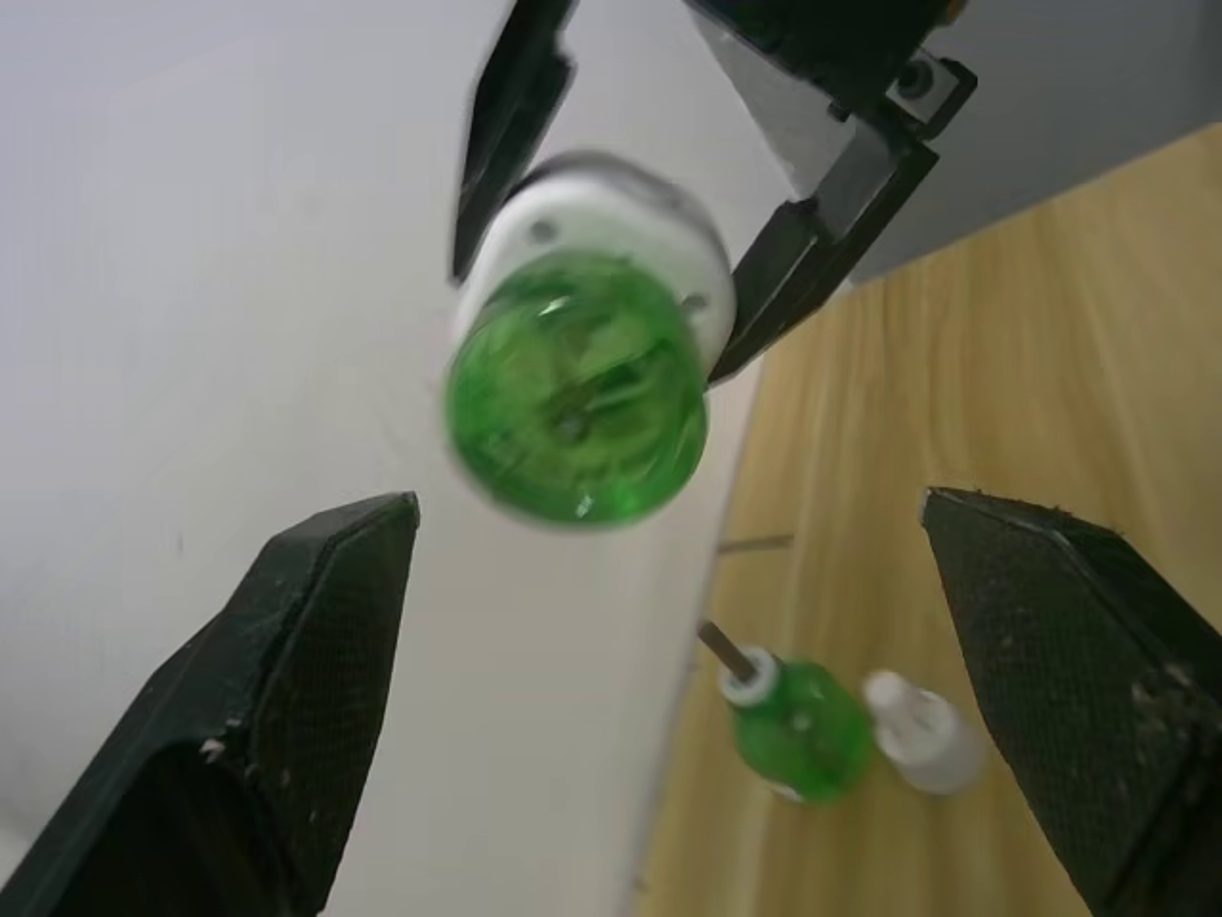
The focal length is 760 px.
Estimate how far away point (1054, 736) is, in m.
0.074
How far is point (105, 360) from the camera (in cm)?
22.2
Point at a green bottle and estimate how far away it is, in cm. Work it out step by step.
Position in the image: (799, 726)
Edges: (738, 745), (817, 666)
Apparent size = sqrt((817 - 738)^2 + (745 - 666)^2) = 112 px
True size: about 3.8 cm
Depth = focal length * true size / apparent size = 760 * 3.8 / 112 = 25.8 cm
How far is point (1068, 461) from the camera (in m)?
0.307
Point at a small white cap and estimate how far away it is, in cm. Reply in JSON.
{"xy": [753, 692], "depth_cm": 25.0}
